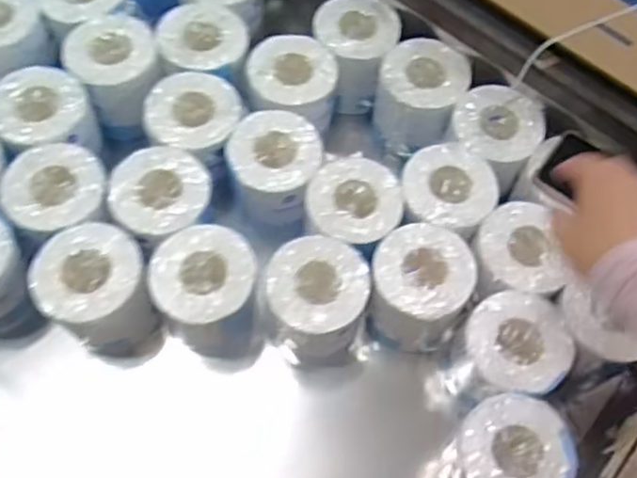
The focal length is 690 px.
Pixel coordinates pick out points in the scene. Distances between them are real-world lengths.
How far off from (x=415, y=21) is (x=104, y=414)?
57.3 centimetres

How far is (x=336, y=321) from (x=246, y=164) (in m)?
0.189

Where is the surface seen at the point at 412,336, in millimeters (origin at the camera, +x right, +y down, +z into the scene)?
(93, 97, 681)

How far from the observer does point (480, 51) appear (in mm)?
740

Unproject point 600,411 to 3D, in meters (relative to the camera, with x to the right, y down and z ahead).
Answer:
(0.292, 0.179, 0.707)

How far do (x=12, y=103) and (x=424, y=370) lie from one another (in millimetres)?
524

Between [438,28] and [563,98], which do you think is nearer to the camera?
[563,98]

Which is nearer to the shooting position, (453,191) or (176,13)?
(453,191)

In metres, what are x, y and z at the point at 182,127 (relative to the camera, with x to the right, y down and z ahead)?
(-0.143, -0.117, 0.719)

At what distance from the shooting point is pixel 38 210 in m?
0.678

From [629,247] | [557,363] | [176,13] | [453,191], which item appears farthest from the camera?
[176,13]

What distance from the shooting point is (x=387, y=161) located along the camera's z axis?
2.778ft

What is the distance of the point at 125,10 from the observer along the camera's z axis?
0.786m

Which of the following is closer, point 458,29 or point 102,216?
point 102,216

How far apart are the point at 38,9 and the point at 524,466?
702 millimetres

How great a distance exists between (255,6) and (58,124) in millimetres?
273

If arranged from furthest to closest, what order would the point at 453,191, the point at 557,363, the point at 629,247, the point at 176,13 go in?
the point at 176,13, the point at 453,191, the point at 557,363, the point at 629,247

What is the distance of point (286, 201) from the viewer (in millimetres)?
712

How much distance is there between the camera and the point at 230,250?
657 millimetres

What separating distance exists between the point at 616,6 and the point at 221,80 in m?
0.434

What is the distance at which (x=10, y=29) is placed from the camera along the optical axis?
2.513 ft

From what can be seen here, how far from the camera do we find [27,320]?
2.462ft

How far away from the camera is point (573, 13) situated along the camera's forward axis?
717 mm
